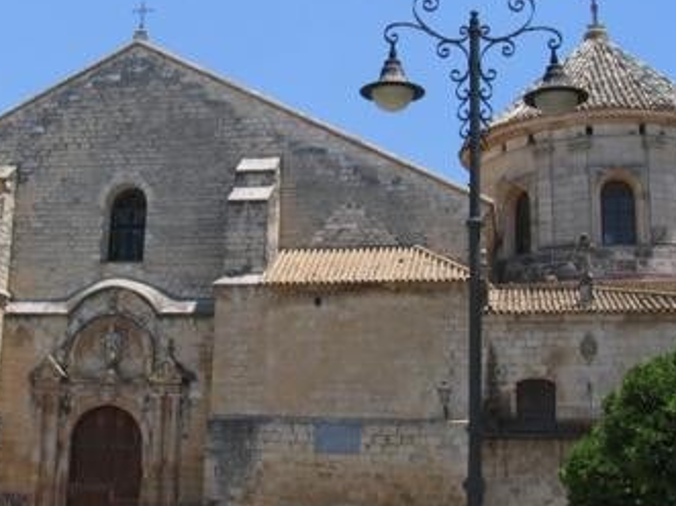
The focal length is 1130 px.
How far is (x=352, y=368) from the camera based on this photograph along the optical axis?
2234 centimetres

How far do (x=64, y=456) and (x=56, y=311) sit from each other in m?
3.06

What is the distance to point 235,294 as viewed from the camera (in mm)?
22678

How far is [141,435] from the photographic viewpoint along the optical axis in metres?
23.3

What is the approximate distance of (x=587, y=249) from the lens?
27151 millimetres

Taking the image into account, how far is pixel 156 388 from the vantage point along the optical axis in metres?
23.2

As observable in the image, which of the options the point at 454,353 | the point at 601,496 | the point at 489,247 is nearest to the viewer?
the point at 601,496

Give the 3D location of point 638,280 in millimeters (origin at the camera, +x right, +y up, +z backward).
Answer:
(7166, -654, -27550)

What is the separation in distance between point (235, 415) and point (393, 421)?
307cm

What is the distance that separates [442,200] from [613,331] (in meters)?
4.39

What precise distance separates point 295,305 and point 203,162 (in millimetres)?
4230

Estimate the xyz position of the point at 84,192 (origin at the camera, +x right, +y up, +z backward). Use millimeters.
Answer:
(-5638, 1340, -24939)

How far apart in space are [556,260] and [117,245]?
35.5 ft

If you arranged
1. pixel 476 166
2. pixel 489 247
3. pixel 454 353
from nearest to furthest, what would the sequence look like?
pixel 476 166, pixel 454 353, pixel 489 247

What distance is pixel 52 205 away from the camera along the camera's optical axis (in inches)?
985

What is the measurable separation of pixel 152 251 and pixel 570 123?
11234mm

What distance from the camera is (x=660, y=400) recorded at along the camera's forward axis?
17023 millimetres

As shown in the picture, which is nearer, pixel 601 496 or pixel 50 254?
pixel 601 496

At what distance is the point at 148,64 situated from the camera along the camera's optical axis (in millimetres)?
25699

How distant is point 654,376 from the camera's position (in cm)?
1733

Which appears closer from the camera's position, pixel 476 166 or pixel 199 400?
pixel 476 166

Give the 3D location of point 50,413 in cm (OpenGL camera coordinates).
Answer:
(-604, -337, -2356)
